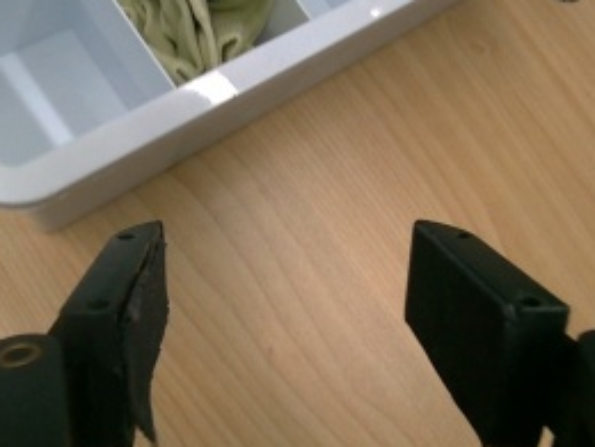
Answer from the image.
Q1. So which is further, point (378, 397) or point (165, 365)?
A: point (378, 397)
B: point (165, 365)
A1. A: point (378, 397)

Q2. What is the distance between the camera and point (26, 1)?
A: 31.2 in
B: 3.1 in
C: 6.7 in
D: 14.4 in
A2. C: 6.7 in

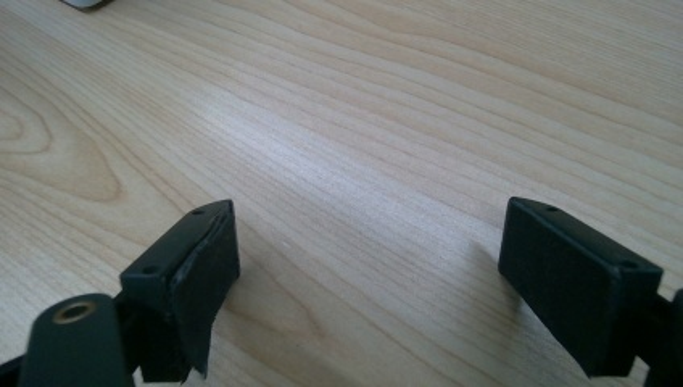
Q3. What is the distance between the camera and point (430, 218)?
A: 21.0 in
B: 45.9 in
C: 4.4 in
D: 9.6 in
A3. C: 4.4 in

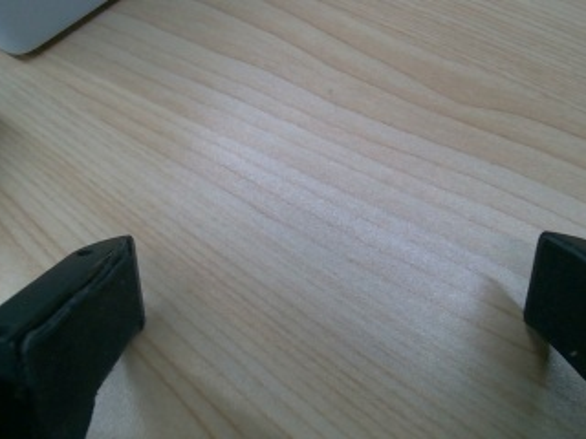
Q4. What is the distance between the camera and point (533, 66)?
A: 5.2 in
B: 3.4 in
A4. A: 5.2 in

